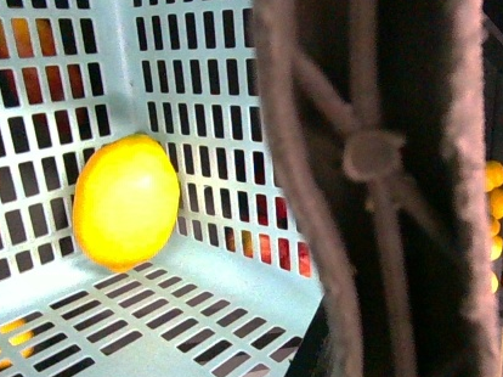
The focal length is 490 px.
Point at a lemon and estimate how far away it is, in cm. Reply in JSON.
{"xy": [126, 190], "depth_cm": 29.6}
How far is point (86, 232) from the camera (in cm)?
29.4
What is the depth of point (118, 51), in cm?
30.6
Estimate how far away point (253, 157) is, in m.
0.284
